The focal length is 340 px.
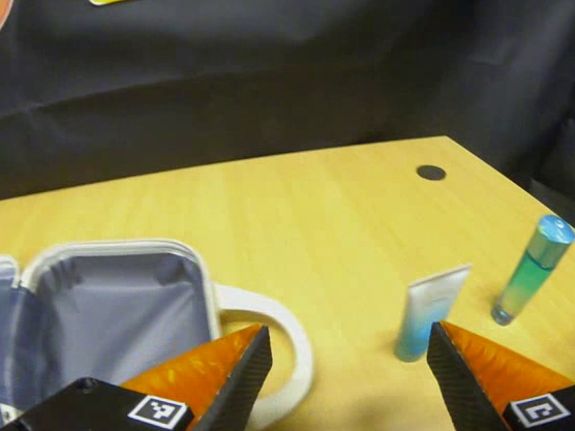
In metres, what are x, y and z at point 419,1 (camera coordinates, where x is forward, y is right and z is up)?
(0.418, 0.207, 0.422)

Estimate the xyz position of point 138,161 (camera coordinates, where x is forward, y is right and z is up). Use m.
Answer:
(0.540, -0.273, 0.101)

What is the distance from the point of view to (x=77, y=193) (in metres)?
0.515

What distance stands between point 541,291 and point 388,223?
0.236m

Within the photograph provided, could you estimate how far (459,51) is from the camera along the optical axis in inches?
19.43

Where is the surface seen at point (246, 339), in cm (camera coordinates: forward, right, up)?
(13.5, -2.0, -6.2)

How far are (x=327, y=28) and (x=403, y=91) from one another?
205 millimetres

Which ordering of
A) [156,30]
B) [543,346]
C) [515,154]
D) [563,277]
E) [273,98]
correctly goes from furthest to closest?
1. [515,154]
2. [273,98]
3. [156,30]
4. [563,277]
5. [543,346]

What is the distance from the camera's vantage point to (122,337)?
282 mm

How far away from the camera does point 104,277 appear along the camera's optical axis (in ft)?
1.068

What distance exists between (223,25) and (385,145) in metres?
0.405

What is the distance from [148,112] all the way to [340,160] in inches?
13.94

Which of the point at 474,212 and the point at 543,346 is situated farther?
the point at 474,212

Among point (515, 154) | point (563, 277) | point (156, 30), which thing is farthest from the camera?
point (515, 154)

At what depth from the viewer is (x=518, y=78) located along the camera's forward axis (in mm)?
535

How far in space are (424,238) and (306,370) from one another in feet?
0.852

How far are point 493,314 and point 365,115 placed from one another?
45.0 cm

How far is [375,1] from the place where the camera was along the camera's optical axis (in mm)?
416

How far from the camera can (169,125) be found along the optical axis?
1.681 feet

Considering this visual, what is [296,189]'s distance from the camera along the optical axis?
51.3 cm

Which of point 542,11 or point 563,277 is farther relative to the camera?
point 542,11

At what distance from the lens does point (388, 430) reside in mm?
210

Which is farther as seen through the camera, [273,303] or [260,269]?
[260,269]
